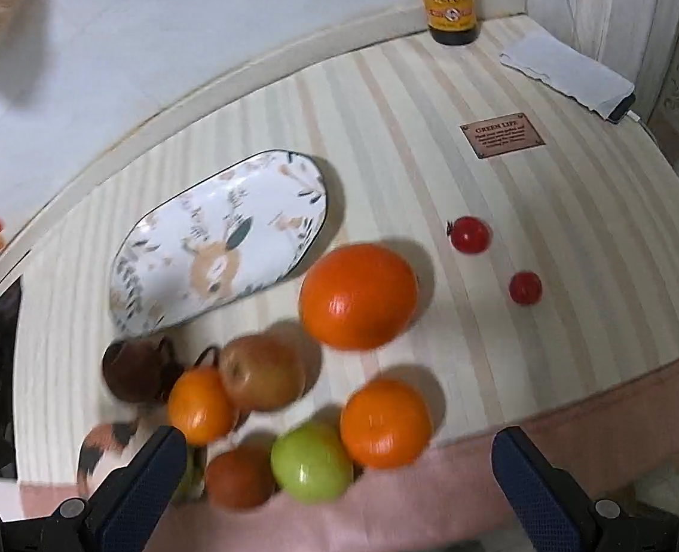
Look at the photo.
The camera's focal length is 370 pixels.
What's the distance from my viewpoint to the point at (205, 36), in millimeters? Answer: 388 millimetres.
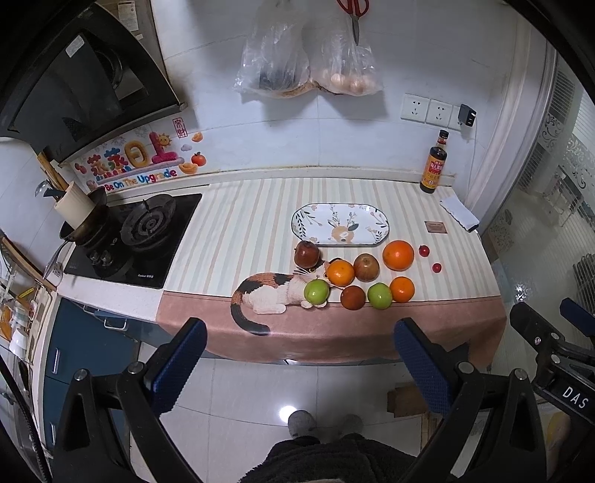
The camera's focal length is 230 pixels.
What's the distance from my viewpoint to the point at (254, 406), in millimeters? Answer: 1012 millimetres.
